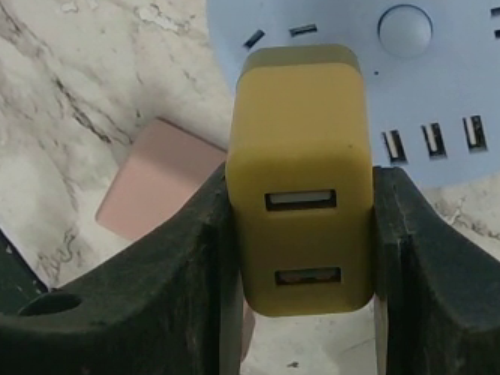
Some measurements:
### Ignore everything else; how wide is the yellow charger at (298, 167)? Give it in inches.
approx. 1.0 in

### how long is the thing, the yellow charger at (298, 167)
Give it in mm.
approx. 53 mm

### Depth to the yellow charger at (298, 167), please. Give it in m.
approx. 0.111 m

